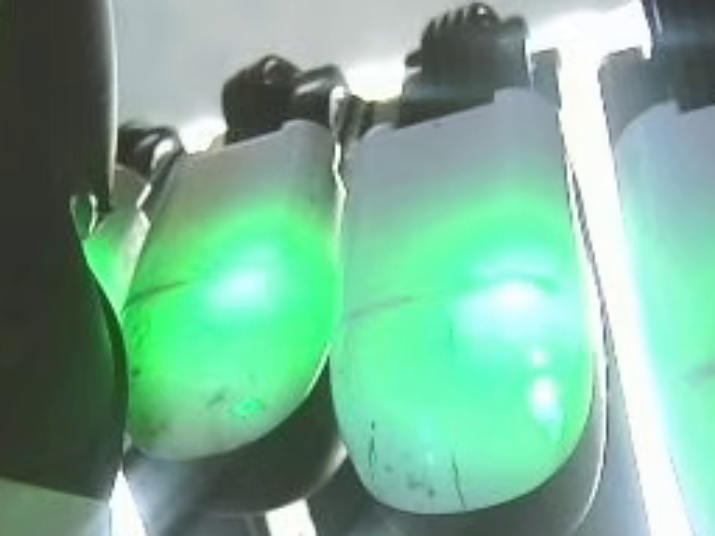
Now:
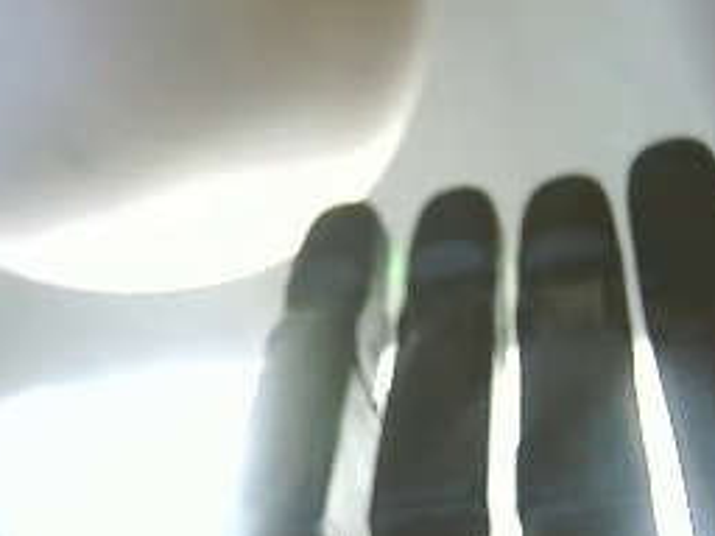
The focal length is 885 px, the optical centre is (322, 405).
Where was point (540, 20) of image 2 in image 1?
out of view
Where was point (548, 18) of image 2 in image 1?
out of view
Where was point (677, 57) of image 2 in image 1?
out of view
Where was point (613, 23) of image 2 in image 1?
out of view
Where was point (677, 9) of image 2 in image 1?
out of view
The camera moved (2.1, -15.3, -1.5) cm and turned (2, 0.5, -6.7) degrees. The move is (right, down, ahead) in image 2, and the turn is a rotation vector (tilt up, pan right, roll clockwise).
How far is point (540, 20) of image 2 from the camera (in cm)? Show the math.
Same point in image 1: out of view, so can't triangulate
Estimated depth ≈ 39.6 cm
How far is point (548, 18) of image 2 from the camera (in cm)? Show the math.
Same point in image 1: out of view, so can't triangulate
Estimated depth ≈ 39.5 cm
